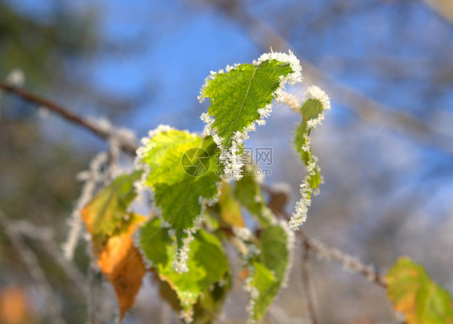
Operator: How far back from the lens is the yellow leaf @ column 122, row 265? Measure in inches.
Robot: Around 8.6 inches
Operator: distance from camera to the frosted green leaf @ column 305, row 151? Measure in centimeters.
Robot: Around 17.1 centimeters
